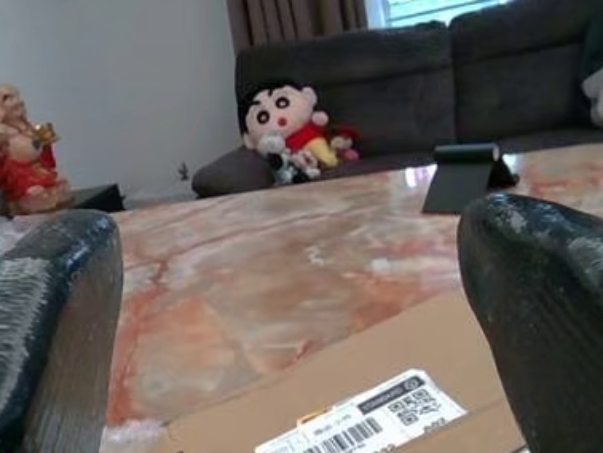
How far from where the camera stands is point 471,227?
0.100 m

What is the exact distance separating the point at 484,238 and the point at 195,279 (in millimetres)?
586

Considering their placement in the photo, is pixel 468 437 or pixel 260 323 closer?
pixel 468 437

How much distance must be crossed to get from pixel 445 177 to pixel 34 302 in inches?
27.72

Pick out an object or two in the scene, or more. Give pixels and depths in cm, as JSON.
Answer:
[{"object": "cardboard", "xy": [361, 445], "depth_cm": 30.0}]

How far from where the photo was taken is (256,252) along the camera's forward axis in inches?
28.00

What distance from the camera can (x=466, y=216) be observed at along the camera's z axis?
102 millimetres

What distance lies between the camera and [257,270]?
0.658 metres

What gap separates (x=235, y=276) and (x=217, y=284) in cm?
2.1

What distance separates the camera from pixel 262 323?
53.0 cm

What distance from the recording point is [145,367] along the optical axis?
48.5 cm

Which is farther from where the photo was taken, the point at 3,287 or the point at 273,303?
the point at 273,303

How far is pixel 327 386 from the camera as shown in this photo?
0.355 m

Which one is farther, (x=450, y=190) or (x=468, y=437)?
(x=450, y=190)

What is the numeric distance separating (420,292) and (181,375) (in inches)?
7.98

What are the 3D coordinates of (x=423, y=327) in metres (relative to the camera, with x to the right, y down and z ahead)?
(0.070, 0.060, 0.384)

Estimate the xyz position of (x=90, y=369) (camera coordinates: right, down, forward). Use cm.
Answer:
(-2.6, 1.7, 7.5)

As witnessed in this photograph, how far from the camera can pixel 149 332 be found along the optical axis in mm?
554
